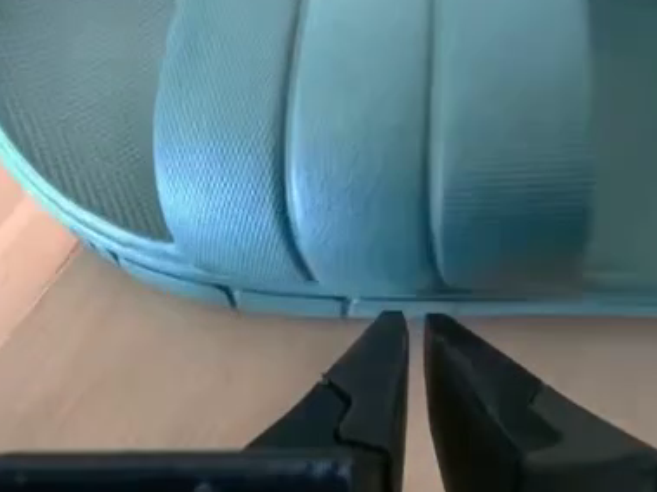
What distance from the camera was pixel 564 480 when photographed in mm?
49

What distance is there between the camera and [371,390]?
72 millimetres

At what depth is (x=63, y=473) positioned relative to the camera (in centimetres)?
3.6

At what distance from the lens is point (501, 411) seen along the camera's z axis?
66 millimetres

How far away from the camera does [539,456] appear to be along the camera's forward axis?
56 mm

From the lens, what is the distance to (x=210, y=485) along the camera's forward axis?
35 mm

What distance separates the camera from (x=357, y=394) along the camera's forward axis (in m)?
0.07

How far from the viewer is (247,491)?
0.04 metres

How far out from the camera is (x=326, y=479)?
3.5 cm
